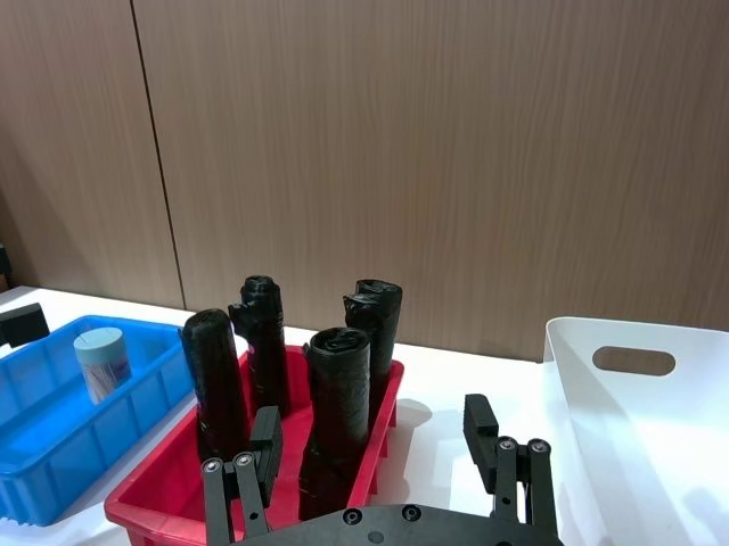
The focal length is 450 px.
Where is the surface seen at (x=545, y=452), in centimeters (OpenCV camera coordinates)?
(5.5, 5.4, 13.5)

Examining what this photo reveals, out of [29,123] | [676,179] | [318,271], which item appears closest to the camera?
[676,179]

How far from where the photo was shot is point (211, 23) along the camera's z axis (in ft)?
1.89

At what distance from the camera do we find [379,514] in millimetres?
109

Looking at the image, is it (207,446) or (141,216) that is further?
(141,216)

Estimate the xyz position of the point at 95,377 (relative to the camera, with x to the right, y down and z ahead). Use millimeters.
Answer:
(-298, 116, 496)

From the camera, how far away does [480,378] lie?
572 mm

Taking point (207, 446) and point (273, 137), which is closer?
point (207, 446)

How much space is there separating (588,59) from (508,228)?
198 millimetres

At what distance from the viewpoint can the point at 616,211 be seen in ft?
1.68

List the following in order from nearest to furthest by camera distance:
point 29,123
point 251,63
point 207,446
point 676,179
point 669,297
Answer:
1. point 207,446
2. point 676,179
3. point 669,297
4. point 251,63
5. point 29,123

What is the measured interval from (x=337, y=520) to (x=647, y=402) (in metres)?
0.48

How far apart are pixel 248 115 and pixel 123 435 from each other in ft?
1.37

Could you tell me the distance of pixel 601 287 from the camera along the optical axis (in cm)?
54.5

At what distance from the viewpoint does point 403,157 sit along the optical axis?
56.4 cm

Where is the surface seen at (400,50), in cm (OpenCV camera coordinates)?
(4.4, -26.1, 52.1)

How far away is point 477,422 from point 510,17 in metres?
0.48

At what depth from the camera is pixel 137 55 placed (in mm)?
621

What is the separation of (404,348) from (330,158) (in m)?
0.28

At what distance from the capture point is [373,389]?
17.43 inches

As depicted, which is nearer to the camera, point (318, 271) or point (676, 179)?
point (676, 179)

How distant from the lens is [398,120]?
0.55 metres

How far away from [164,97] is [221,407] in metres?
0.47
